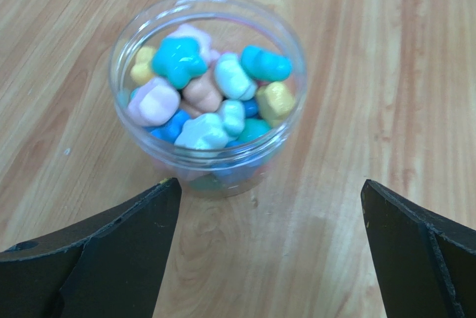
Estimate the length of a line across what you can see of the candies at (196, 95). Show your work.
Real size ~ 1.7 cm
Endpoints: (182, 101), (217, 88)
Apparent size = sqrt((217 - 182)**2 + (101 - 88)**2) = 37 px
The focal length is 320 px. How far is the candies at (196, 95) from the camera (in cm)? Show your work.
Depth = focal length * real size / apparent size = 320 * 1.7 / 37 = 14.7 cm
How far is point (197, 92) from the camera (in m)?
0.14
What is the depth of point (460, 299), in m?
0.07
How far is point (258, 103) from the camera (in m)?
0.15
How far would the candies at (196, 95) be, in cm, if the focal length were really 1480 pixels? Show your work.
Depth = focal length * real size / apparent size = 1480 * 1.7 / 37 = 68.0 cm
